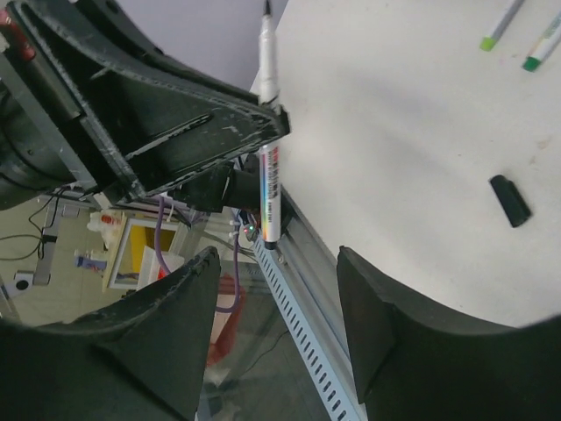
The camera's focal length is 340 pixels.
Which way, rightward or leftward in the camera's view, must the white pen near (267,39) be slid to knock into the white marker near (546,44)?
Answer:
rightward
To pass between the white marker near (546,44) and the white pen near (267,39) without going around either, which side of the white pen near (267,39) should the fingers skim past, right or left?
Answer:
right
